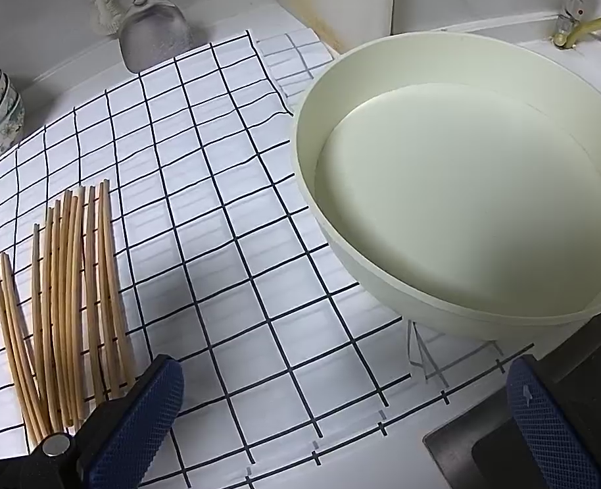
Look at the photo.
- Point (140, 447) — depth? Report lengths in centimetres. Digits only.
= 8.3
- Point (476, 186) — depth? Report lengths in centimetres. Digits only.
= 30.2
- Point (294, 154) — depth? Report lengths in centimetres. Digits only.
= 26.0
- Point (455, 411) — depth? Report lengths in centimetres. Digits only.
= 23.9
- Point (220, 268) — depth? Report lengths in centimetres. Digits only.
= 31.8
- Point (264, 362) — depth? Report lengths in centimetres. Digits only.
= 27.2
